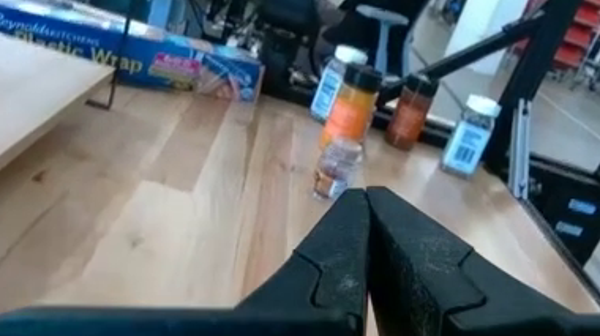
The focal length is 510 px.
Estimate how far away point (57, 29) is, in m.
0.60
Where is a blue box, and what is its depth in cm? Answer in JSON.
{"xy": [168, 62], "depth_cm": 64.6}
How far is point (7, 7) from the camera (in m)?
0.57
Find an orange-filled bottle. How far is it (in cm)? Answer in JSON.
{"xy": [349, 117], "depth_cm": 61.1}
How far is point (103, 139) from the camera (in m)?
0.48
